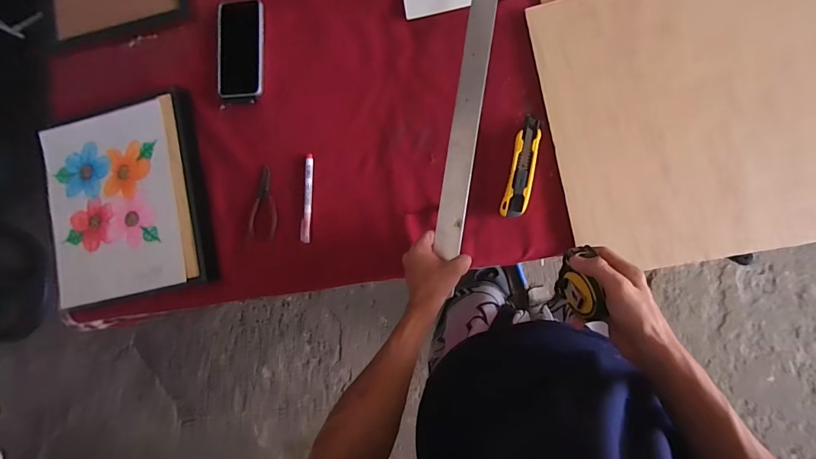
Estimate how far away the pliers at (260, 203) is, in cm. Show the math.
Edge pixels: (265, 165), (253, 239)
Actual size across the view ~ 12.1 cm
Size in the image = sqrt((265 - 253)**2 + (239 - 165)**2) = 75 px
Focal length ~ 390 px
Depth = focal length * actual size / size in the image = 390 * 12.1 / 75 = 62.9 cm
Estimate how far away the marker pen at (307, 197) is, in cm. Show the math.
Edge pixels: (309, 153), (305, 243)
Actual size across the view ~ 14.2 cm
Size in the image = sqrt((309 - 305)**2 + (243 - 153)**2) = 90 px
Depth = focal length * actual size / size in the image = 390 * 14.2 / 90 = 61.5 cm
